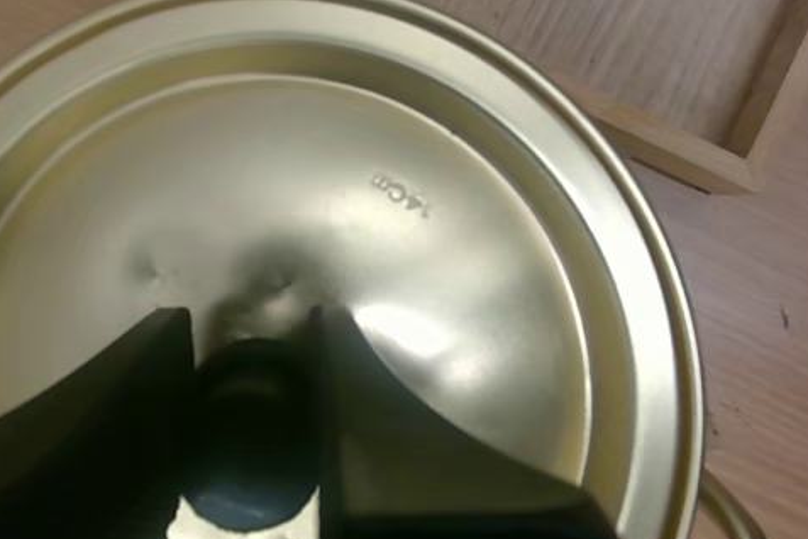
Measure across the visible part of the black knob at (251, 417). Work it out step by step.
Real span ≈ 3.4 cm
Edge pixels: (251, 339), (251, 531)
Span in the image = 531 - 339 = 192 px
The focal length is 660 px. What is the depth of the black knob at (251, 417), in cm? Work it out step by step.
Depth = focal length * real span / span in the image = 660 * 3.4 / 192 = 11.7 cm
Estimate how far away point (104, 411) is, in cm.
8.6
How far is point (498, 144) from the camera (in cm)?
13.7
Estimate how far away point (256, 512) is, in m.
0.117
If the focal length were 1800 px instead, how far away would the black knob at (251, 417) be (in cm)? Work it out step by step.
Depth = focal length * real span / span in the image = 1800 * 3.4 / 192 = 31.9 cm
